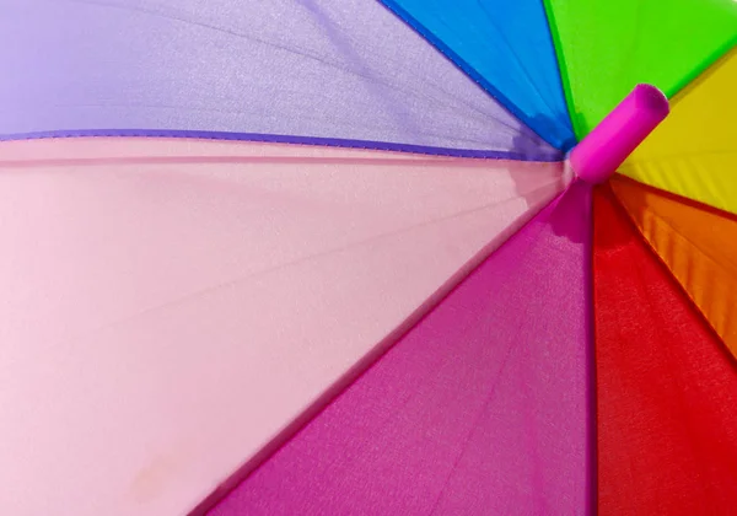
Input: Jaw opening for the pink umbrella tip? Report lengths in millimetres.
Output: 20 millimeters
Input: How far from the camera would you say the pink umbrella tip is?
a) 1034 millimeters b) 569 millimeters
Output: b)
